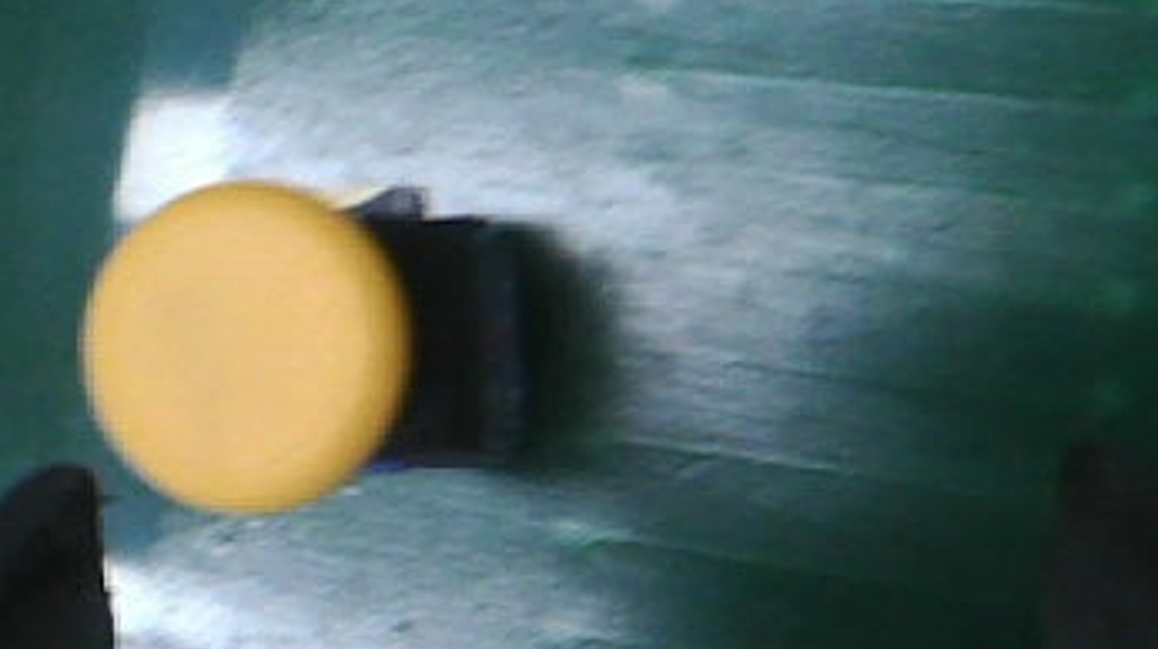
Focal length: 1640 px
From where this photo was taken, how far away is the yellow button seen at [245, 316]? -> Maybe 18.1cm.
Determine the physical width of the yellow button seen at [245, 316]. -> 3.8cm, roughly.
